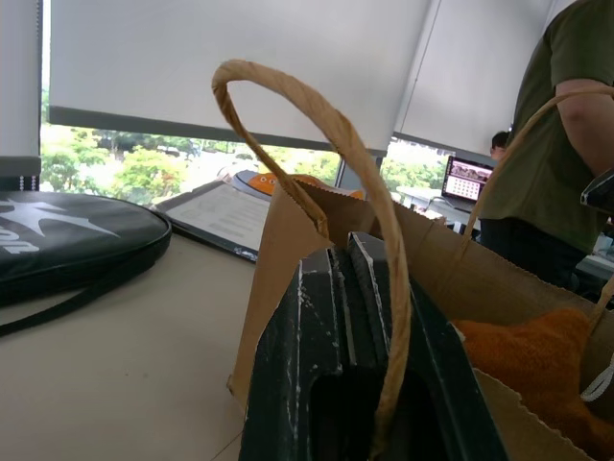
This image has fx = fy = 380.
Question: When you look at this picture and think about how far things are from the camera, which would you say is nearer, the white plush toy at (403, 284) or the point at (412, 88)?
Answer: not in the image

